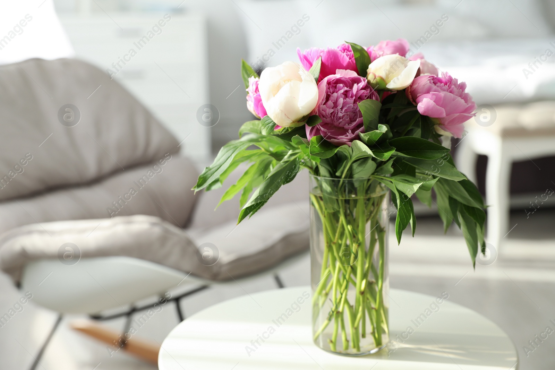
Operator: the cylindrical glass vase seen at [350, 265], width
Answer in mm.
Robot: 107 mm
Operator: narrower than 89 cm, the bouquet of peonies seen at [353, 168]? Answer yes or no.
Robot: yes
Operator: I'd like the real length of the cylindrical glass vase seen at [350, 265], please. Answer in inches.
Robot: 9.8 in
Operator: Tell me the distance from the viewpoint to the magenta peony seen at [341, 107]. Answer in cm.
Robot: 100.4 cm
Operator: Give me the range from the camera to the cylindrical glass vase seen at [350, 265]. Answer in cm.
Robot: 109.6 cm
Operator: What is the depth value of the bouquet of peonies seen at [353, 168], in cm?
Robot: 106.4 cm
